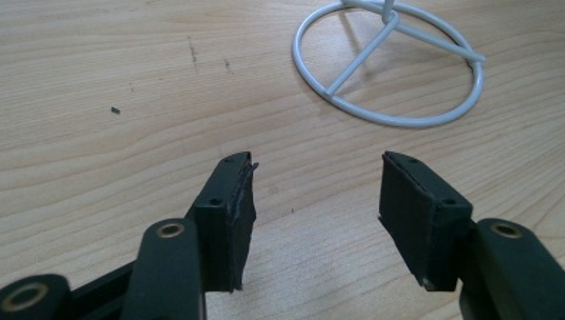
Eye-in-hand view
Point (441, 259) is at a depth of 7.4 cm.
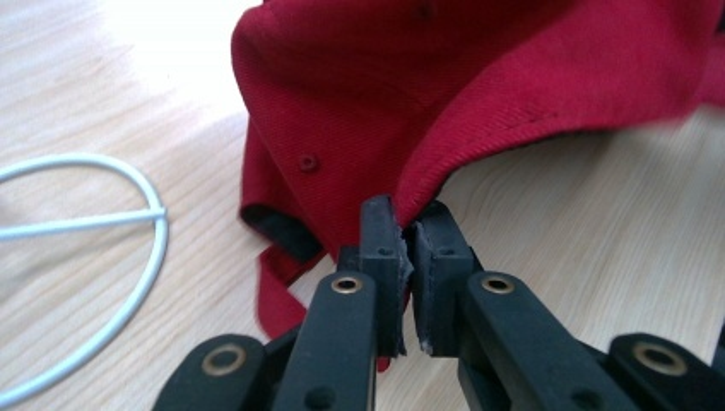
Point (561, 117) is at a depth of 8.7 cm.
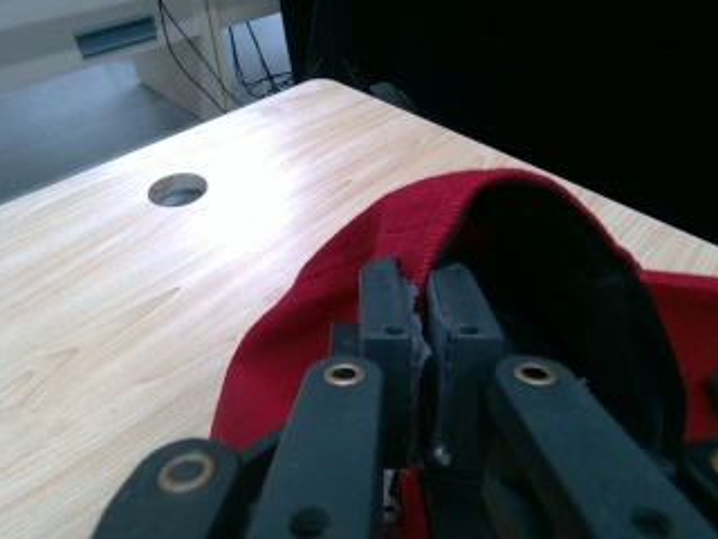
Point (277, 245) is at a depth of 36.6 cm.
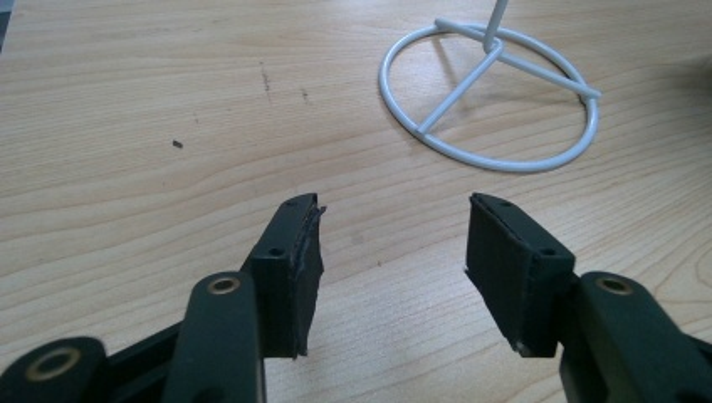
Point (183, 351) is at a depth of 5.2 cm.
